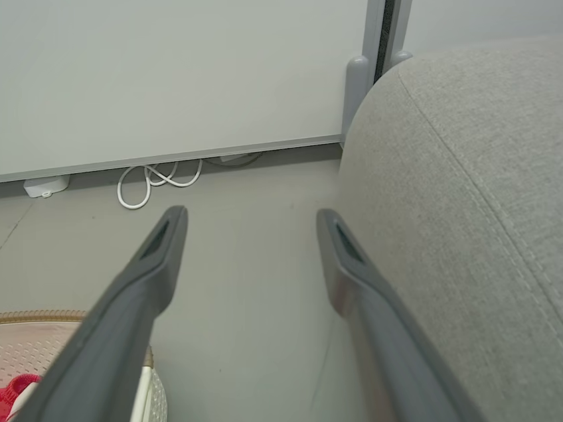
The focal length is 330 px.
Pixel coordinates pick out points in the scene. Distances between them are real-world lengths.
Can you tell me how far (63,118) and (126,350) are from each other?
694 millimetres

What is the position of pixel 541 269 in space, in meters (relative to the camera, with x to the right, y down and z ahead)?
(0.118, 0.027, 0.154)

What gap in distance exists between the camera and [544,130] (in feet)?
0.662

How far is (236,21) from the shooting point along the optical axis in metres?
0.517

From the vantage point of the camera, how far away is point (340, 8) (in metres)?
0.525

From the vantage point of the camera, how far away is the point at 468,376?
0.165 metres

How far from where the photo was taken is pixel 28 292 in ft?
1.778

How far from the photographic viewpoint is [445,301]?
19.0cm

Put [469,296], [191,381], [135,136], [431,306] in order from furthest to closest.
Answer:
[135,136] → [191,381] → [431,306] → [469,296]

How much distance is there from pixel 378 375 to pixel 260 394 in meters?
0.424

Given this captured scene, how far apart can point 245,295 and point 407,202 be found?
35.7cm

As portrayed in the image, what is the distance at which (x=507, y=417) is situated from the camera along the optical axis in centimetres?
14.3

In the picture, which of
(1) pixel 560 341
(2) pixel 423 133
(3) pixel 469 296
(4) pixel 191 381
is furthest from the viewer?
(4) pixel 191 381

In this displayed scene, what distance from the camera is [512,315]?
0.506ft

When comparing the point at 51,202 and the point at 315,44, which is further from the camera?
the point at 51,202

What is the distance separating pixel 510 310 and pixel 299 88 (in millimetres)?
543

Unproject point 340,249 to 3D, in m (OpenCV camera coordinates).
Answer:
(0.015, 0.010, 0.086)

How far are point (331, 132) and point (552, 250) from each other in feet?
1.876

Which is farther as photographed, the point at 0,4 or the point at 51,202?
the point at 51,202

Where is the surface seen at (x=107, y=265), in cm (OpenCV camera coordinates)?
(-32.4, 10.2, 58.0)

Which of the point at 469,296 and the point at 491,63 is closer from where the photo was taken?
the point at 469,296

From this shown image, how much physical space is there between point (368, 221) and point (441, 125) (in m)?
0.103

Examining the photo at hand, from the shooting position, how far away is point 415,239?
22.5 cm
